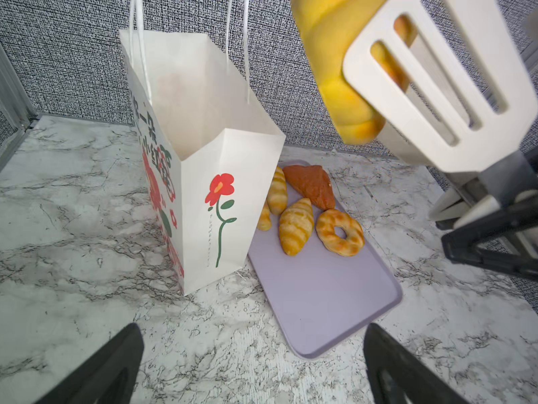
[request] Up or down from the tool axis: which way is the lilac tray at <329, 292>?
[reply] down
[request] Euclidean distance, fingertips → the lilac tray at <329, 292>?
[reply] roughly 368 mm
